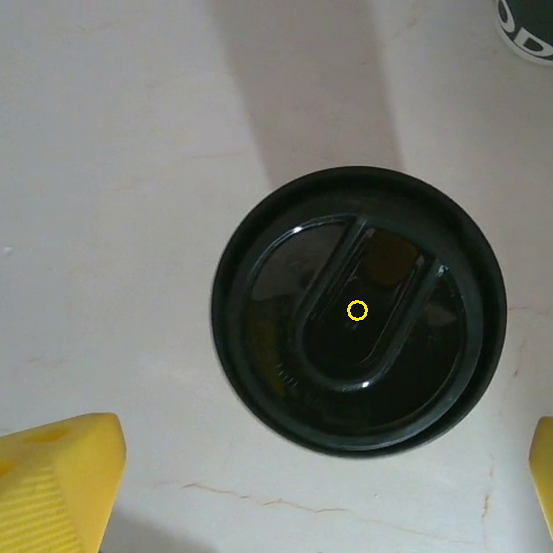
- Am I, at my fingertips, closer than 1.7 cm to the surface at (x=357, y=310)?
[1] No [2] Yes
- 1
